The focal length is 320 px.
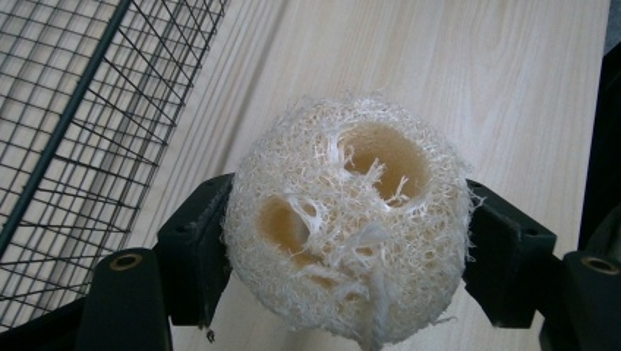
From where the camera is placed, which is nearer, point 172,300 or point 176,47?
point 172,300

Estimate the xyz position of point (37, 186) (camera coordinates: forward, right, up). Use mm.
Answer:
(104, -90, -4)

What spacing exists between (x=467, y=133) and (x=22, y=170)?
265 millimetres

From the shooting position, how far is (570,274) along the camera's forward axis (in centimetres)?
6.1

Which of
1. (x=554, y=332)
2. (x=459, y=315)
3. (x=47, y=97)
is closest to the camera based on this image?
(x=554, y=332)

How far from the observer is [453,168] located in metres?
0.078

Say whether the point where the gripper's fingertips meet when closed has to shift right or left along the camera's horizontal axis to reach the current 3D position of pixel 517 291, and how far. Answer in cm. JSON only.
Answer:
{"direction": "right", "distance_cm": 3.7}

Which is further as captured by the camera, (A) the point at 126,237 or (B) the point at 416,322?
(A) the point at 126,237

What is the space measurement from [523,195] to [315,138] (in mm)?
166

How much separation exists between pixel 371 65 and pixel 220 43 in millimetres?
97

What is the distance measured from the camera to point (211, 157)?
0.188 m

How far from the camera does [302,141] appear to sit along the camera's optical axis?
7.7 centimetres

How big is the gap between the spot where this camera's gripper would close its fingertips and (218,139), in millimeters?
104

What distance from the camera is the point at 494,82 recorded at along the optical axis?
0.199 meters

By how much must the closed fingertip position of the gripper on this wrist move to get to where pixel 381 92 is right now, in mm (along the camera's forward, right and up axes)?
(84, 34, 59)

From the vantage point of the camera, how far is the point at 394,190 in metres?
0.080

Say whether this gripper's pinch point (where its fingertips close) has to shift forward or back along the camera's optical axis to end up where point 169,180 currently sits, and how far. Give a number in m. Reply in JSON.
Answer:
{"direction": "forward", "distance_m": 0.071}

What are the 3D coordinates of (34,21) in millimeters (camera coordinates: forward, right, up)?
(204, -179, 100)

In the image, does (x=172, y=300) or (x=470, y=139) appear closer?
(x=172, y=300)

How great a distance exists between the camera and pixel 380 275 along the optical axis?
0.067 m

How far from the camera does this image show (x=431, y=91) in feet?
0.649

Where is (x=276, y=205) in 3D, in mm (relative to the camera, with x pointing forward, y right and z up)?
(74, -8, -7)

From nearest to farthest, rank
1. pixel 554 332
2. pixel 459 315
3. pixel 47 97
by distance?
pixel 554 332 → pixel 459 315 → pixel 47 97

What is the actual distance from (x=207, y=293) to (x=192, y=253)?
11mm

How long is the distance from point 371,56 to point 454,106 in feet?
0.199

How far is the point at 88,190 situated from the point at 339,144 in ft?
0.564

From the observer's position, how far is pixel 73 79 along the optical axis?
0.196 m
